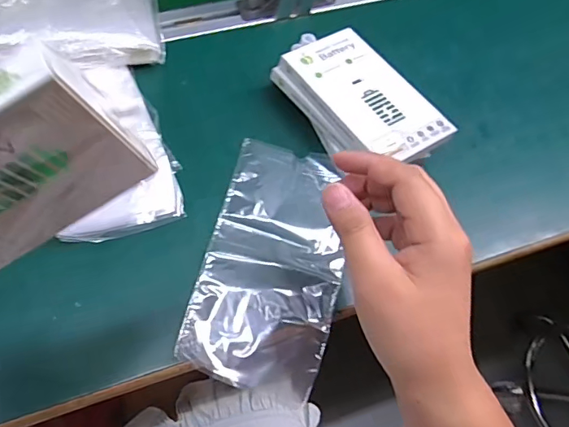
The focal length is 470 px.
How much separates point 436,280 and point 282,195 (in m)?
0.163

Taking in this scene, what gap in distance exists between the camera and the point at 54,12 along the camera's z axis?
14.98 inches

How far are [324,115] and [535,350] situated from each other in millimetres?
978

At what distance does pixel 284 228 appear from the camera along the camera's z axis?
37.7 cm

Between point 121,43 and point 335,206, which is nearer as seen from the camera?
point 335,206

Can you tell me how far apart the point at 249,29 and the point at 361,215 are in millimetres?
297

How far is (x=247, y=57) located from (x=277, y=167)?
0.415 ft

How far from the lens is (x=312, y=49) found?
424 millimetres

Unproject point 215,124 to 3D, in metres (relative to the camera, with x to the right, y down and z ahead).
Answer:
(-0.062, -0.080, 0.418)

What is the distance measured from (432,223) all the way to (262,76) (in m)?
0.248

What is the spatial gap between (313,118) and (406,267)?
0.198 m

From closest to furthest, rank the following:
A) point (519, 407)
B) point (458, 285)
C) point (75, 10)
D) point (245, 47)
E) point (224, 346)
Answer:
point (458, 285) < point (224, 346) < point (75, 10) < point (245, 47) < point (519, 407)

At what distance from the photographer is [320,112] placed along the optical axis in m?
0.409

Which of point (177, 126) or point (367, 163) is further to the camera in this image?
point (177, 126)

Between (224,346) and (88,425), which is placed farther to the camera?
(88,425)

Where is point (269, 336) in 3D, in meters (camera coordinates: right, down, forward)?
(-0.012, 0.087, 0.339)

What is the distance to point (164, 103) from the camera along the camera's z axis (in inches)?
16.16

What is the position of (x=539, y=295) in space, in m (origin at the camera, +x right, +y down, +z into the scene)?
(0.559, 0.186, 1.212)

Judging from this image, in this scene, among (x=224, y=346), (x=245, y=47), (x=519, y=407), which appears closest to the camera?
(x=224, y=346)

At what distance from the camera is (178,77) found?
16.84 inches

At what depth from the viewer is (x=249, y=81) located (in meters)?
0.440

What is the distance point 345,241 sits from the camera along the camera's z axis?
269mm

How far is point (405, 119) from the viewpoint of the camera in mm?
407
